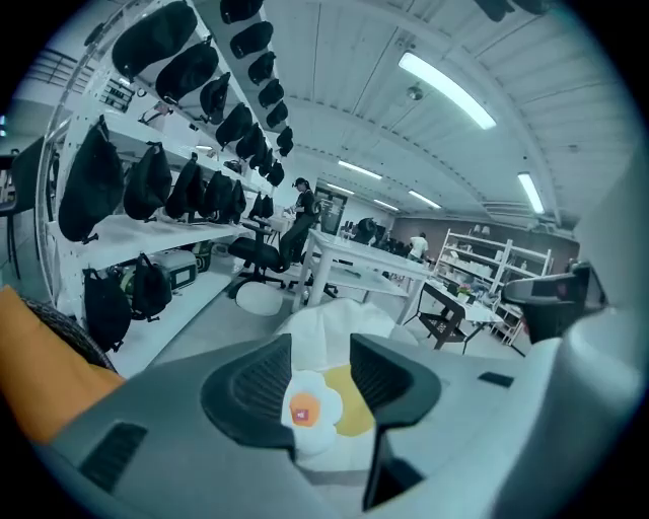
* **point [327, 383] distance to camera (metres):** 0.61
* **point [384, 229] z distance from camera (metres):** 5.51
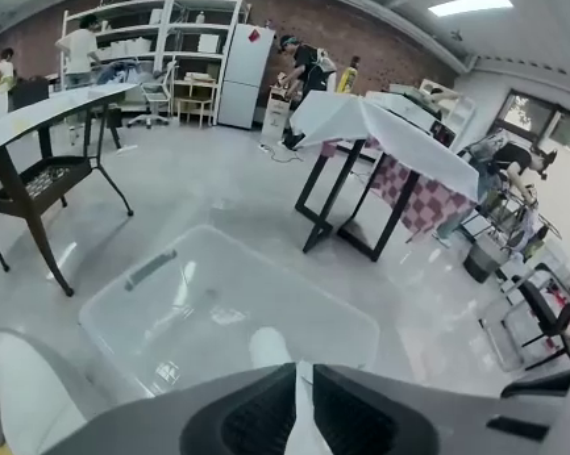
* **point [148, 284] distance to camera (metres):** 0.49
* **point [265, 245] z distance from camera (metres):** 1.06
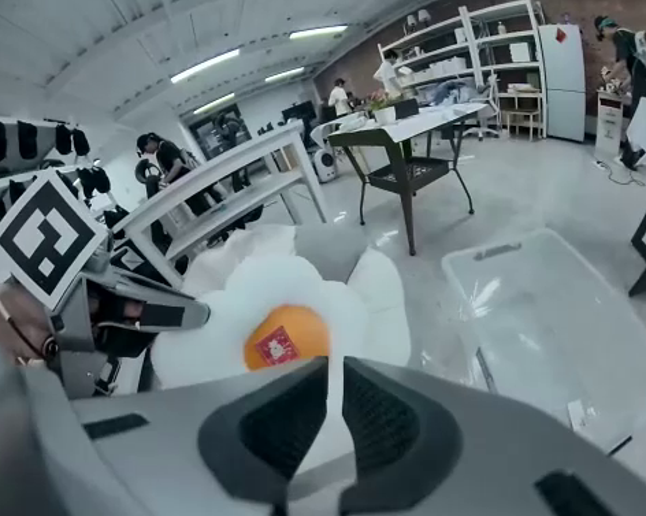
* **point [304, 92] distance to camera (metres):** 5.21
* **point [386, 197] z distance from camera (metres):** 1.77
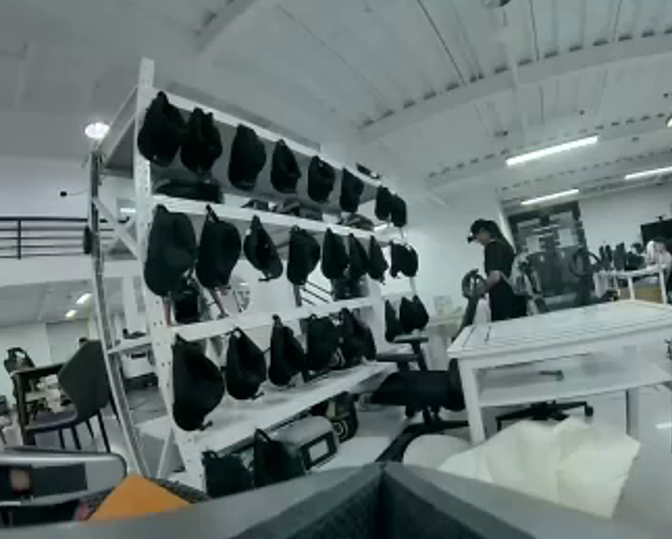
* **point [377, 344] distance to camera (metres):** 1.90
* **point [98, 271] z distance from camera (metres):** 1.29
